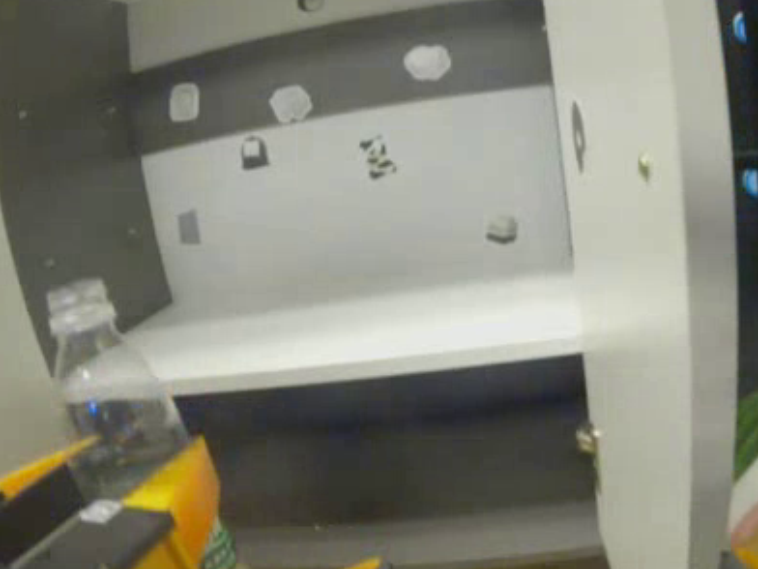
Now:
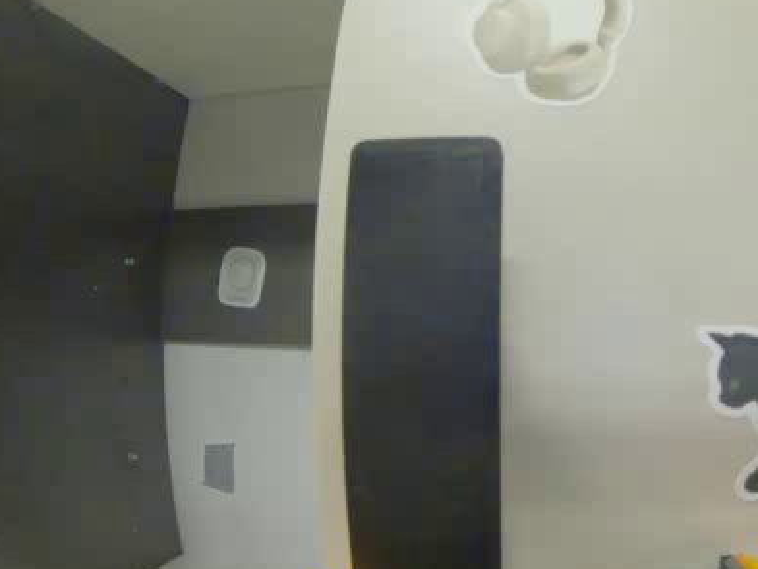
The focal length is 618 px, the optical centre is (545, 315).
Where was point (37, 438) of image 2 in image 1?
[76, 222]
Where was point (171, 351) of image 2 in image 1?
[146, 160]
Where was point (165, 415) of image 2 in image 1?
[148, 203]
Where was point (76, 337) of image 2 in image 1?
[89, 161]
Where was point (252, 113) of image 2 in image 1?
[176, 2]
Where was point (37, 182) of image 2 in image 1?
[52, 77]
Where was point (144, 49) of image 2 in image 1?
out of view
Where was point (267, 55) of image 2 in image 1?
out of view
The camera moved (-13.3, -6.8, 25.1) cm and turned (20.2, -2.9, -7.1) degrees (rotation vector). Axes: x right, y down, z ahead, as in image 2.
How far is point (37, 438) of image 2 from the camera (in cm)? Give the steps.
Same point in image 1: (76, 222)
Lens distortion: too large to triangulate
Depth ≈ 27.1 cm
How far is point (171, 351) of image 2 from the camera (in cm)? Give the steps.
Same point in image 1: (146, 160)
Lens distortion: too large to triangulate
Depth ≈ 43.2 cm
